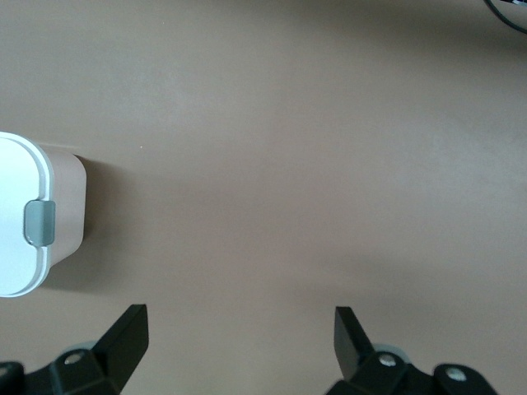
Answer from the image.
Where along the depth axis is the grey clip, counting from the camera?
A: 45 cm B: 26 cm C: 16 cm
=> A
